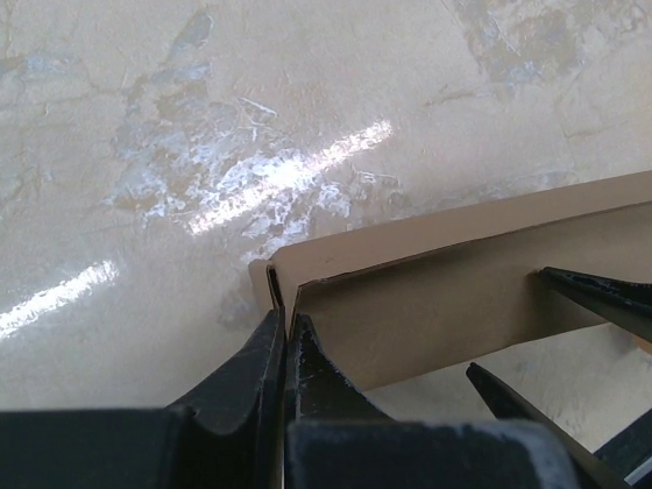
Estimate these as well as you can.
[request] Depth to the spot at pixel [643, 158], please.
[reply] approximately 300 mm
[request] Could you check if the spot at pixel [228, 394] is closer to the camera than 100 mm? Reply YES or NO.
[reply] YES
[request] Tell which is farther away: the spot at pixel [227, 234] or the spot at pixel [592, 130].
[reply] the spot at pixel [592, 130]
